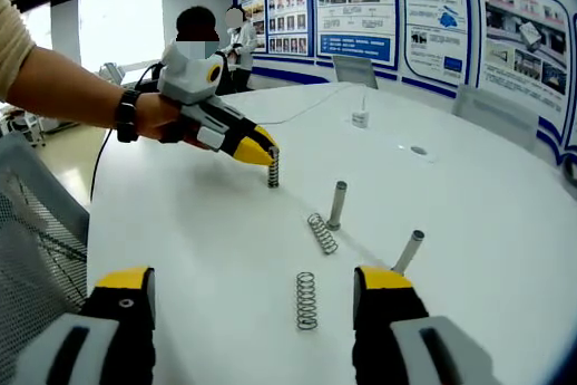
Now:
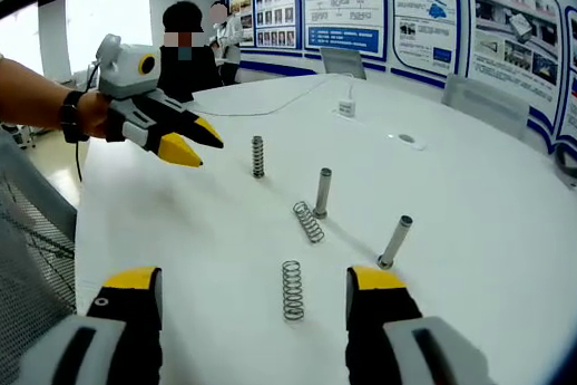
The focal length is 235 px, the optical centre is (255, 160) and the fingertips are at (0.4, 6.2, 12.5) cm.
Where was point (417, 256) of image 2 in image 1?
[428, 269]
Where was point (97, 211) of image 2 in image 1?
[110, 214]
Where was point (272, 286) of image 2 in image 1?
[285, 296]
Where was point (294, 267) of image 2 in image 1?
[308, 278]
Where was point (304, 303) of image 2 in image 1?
[317, 314]
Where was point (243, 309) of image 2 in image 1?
[256, 318]
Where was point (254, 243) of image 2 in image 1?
[268, 254]
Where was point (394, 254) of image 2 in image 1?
[405, 268]
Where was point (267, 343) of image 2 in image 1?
[278, 351]
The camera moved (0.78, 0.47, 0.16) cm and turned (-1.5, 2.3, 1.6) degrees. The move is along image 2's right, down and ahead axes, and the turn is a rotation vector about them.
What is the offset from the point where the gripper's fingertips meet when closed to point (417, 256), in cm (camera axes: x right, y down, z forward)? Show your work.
In image 1: (428, 269)
Lens distortion: too large to triangulate
Depth by eye ~ 18.2 cm
Right of the camera ~ 16.4 cm
Down from the camera ~ 9.7 cm
Offset = (right, down, depth) - fingertips = (16.4, 9.7, 18.2) - (0.4, 6.2, 12.5) = (16.0, 3.5, 5.7) cm
Between the fingers? no
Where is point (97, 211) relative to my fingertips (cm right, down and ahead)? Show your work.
In image 1: (110, 214)
Lens distortion: too large to triangulate
Depth by eye ~ 25.8 cm
Right of the camera ~ -21.1 cm
Down from the camera ~ 6.9 cm
Offset = (right, down, depth) - fingertips = (-21.1, 6.9, 25.8) - (0.4, 6.2, 12.5) = (-21.5, 0.7, 13.3) cm
Between the fingers? no
